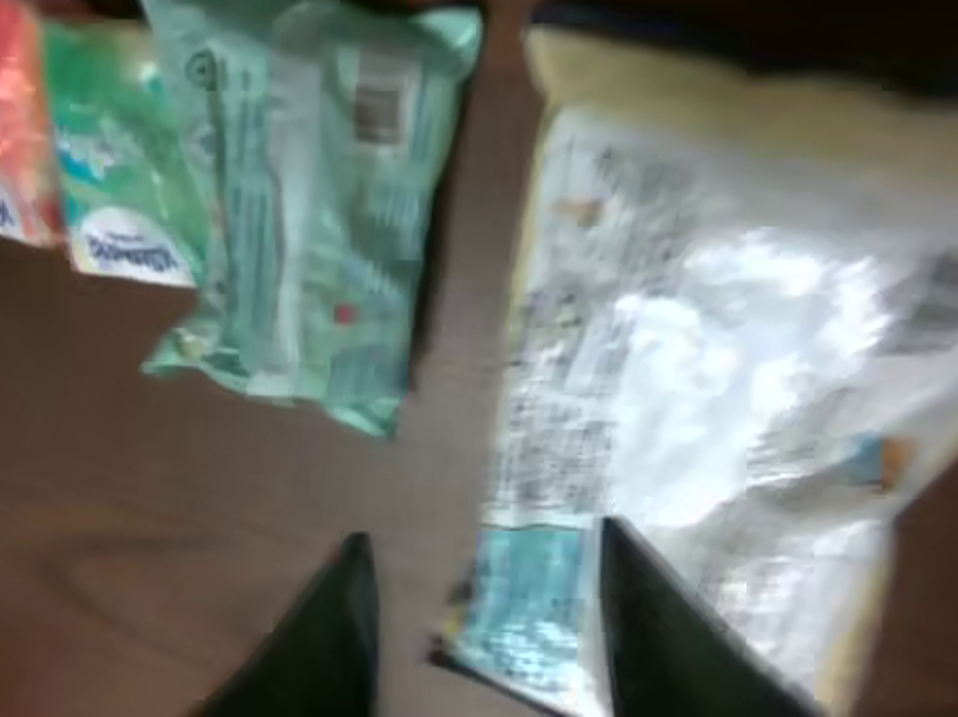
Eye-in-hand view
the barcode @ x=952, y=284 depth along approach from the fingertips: 0.063 meters
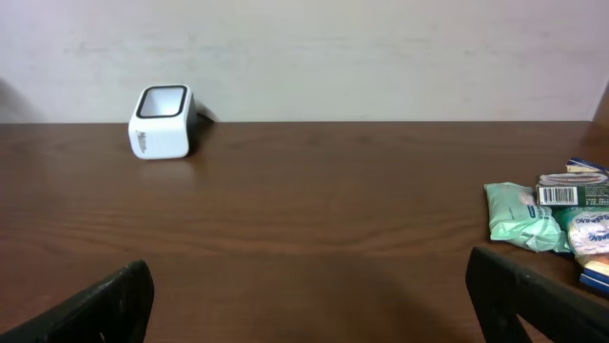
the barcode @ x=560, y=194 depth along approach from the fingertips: 0.214 meters
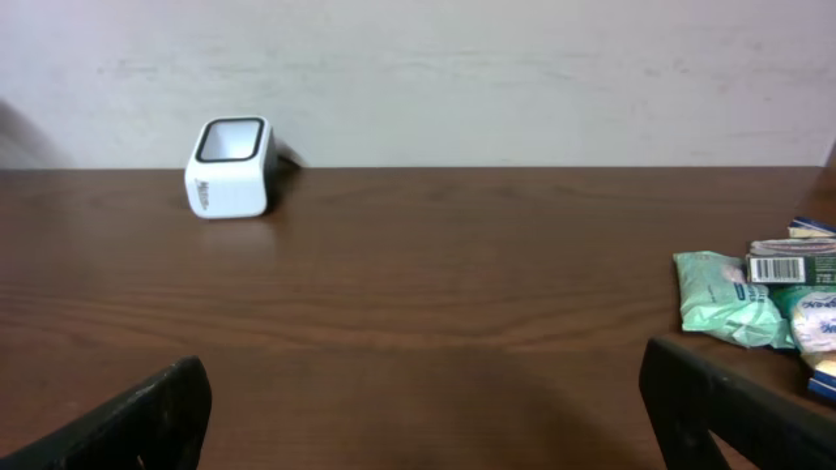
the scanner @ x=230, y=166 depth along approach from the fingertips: 0.364 meters
